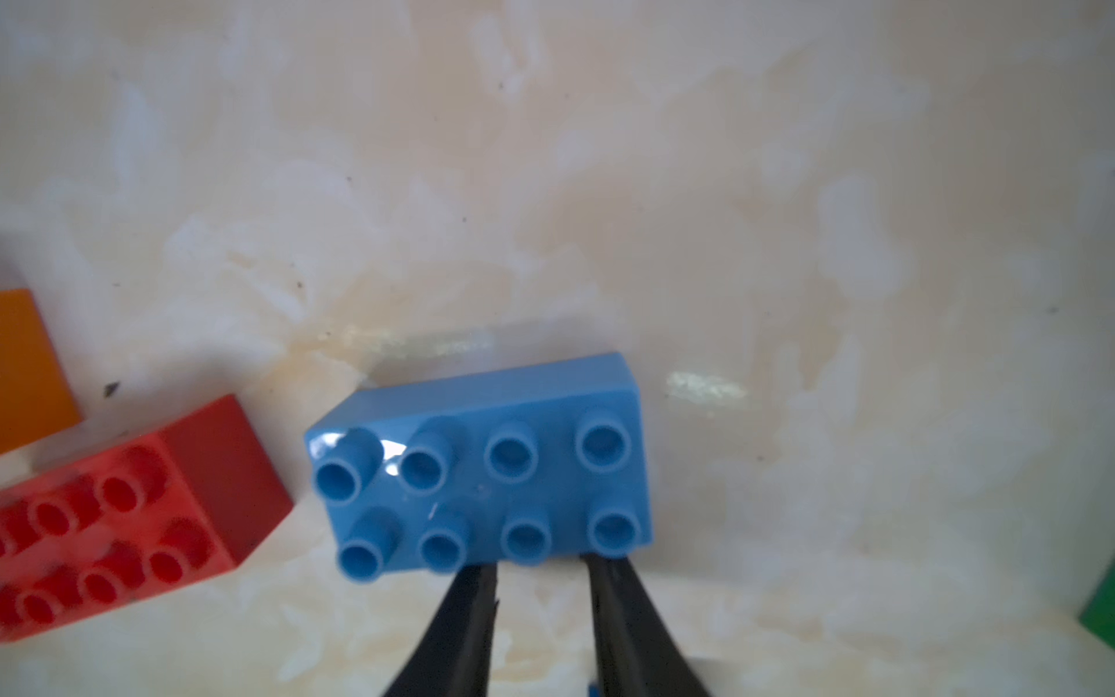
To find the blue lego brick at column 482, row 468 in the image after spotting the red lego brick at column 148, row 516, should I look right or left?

right

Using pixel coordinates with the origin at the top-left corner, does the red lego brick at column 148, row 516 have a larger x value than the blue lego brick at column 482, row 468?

no

